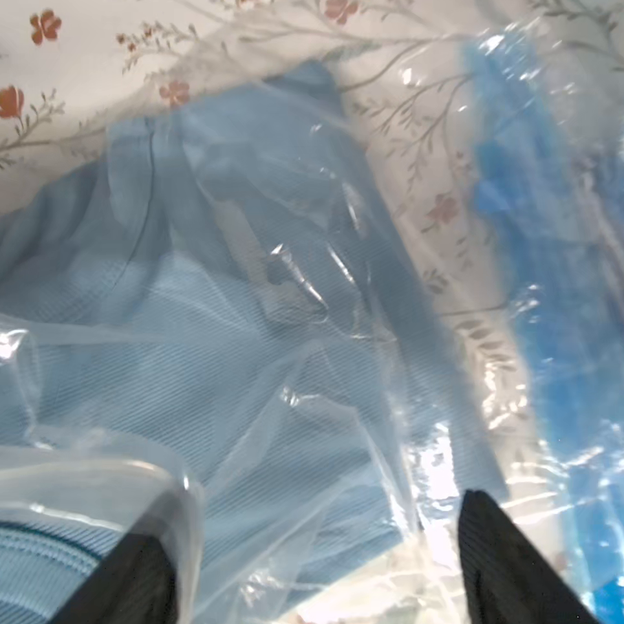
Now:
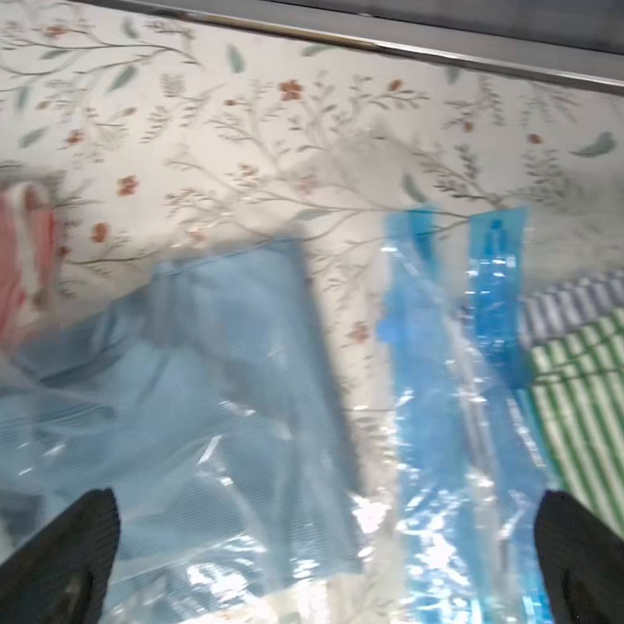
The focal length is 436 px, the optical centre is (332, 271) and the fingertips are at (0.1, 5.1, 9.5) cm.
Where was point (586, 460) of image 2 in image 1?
out of view
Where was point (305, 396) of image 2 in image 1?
[396, 290]
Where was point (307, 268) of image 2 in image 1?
[358, 126]
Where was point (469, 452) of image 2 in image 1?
out of view
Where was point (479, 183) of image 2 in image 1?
out of view
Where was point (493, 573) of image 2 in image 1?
out of view
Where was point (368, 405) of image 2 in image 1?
[470, 304]
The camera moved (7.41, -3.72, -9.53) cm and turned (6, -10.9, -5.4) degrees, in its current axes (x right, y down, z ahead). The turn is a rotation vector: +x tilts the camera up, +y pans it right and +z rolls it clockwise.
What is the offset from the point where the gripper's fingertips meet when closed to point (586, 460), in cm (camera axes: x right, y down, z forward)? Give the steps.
In image 1: out of view, so can't triangulate
Depth ≈ 22.3 cm
Right of the camera ≈ 13.1 cm
Down from the camera ≈ 9.0 cm
From the fingertips = (right, down, depth) − fingertips = (13.1, 9.0, 22.3) − (0.1, 5.1, 9.5) = (13.0, 3.9, 12.8) cm
Would the fingertips close on that exact spot? no
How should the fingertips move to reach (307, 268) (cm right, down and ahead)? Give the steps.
In image 1: (358, 126)
Lens distortion: small
With the camera's turn undone = (358, 126) rotated by (-6, 10.9, 5.4) degrees = (453, 178)
Parallax in x = 453 − 307 = 146 px
Pixels from centre = 453 − 332 = 121 px
Depth = (focal length × move right − pixels from centre × move ahead) / parallax = (436 × 7.41 − 121 × (-9.53)) / 146 = (3230.76 − (-1153.13)) / 146 = 4383.89 / 146 = 30.0 cm
Right of the camera = (x − centre x) × depth / focal length = (307 − 332) × 30.0 / 436 = -1.7 cm
Down from the camera = (y − centre y) × depth / focal length = (268 − 271) × 30.0 / 436 = -0.2 cm
From the fingertips = (right, down, depth) − fingertips = (-1.7, -0.2, 30.0) − (0.1, 5.1, 9.5) = (-1.8, -5.3, 20.5) cm
Would the fingertips close on that exact spot? no
